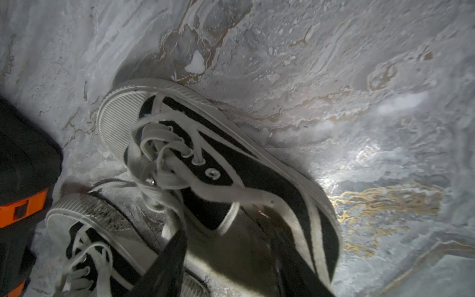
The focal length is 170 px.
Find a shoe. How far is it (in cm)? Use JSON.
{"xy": [109, 256], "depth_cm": 18.3}
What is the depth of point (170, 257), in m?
0.073
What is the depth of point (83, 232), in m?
0.198
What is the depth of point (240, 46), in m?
0.155
